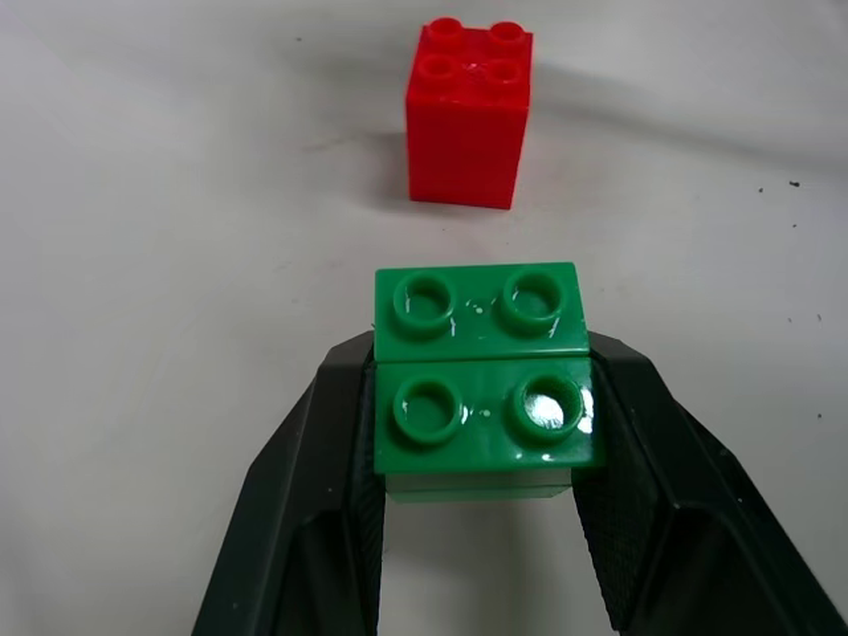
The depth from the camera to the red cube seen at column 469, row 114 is 12.0 cm.
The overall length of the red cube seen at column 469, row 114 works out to 4.4 cm.
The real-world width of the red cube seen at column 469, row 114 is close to 2.8 cm.
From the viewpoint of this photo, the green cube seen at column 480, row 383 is 7.6 cm away.
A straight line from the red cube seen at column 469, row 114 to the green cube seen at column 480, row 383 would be 7.2 cm long.
